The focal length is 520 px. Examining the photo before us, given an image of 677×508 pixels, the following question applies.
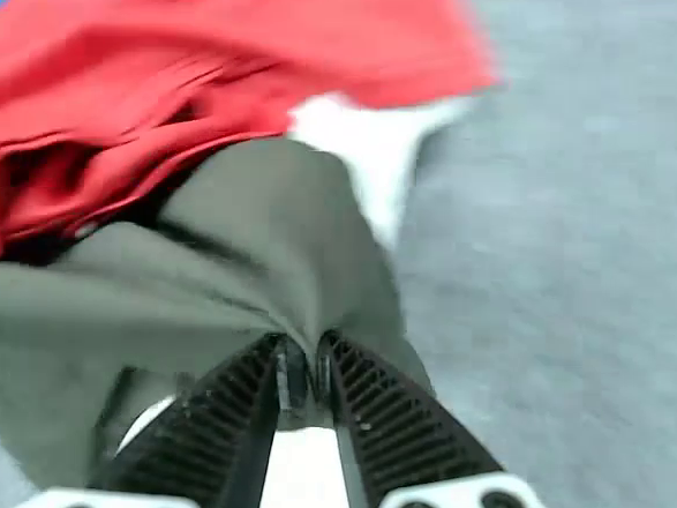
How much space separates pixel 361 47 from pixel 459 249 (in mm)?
117

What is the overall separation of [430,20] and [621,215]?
0.151m

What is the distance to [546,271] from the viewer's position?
0.292m

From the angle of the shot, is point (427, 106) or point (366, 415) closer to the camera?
point (366, 415)

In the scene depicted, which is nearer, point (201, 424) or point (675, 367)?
point (201, 424)

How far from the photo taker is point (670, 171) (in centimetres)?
29.9

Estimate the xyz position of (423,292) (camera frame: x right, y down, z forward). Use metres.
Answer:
(0.046, 0.021, 0.286)

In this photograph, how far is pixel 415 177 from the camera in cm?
28.8

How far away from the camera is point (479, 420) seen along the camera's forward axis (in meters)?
0.287

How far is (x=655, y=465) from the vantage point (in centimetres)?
29.5

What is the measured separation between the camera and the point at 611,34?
0.297 metres

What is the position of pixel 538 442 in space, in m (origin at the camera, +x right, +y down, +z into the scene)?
(0.109, 0.103, 0.290)

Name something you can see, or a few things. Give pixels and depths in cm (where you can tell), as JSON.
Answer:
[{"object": "white shirt", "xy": [373, 156], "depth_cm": 25.2}, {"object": "dark olive shirt", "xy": [180, 284]}, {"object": "red shirt", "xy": [203, 77], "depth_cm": 24.7}]

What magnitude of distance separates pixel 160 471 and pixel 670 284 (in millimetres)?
304

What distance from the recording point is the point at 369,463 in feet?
0.281

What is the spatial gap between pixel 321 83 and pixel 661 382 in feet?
0.809

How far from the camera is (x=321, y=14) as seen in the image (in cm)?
25.4
